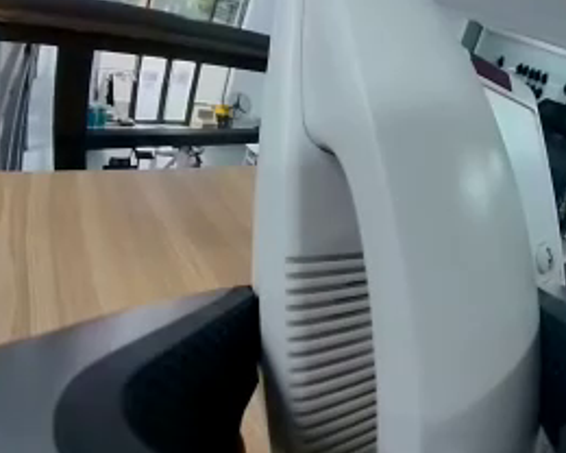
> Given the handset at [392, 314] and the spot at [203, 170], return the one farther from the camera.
spot at [203, 170]
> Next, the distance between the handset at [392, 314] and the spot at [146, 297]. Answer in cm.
38.2
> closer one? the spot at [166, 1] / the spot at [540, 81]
spot at [540, 81]
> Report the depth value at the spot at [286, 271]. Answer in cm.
8.7
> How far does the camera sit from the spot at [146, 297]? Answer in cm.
40.0
